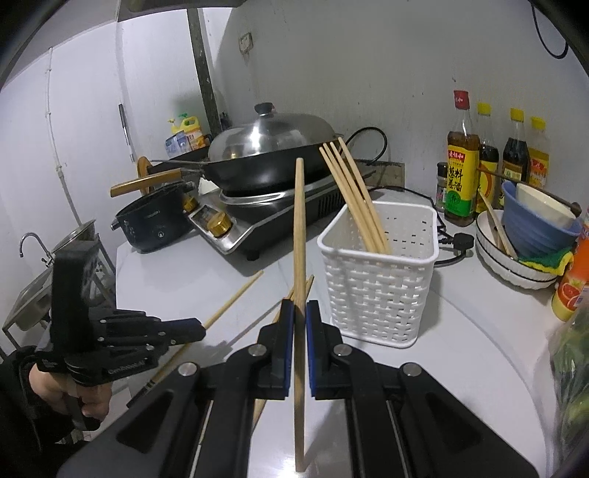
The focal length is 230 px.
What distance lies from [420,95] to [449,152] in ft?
0.622

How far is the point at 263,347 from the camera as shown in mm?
80

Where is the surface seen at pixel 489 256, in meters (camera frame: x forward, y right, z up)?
(0.233, 0.270, -0.015)

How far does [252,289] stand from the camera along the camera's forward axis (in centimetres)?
33.2

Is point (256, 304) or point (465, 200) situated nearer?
point (256, 304)

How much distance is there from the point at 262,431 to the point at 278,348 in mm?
151

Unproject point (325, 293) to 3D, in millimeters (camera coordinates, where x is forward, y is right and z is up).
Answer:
(298, 37, -64)

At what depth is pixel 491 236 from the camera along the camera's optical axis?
266 mm

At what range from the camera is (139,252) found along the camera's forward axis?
0.546 meters

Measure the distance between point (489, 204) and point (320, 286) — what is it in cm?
33.7

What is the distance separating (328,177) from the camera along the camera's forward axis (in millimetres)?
436

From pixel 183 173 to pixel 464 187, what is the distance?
1.831ft

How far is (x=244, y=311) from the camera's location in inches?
11.55

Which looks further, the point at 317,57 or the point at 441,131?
the point at 317,57

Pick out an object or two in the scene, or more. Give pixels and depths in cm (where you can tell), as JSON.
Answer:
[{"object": "black pot", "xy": [154, 224], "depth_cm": 49.0}, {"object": "sink", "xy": [33, 294]}, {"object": "white lattice basket", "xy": [379, 294], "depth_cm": 17.7}, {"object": "lidded wok", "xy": [272, 147], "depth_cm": 36.9}]

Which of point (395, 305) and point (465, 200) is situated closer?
point (395, 305)

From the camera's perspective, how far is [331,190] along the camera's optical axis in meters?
0.414

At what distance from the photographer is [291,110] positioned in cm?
70.4
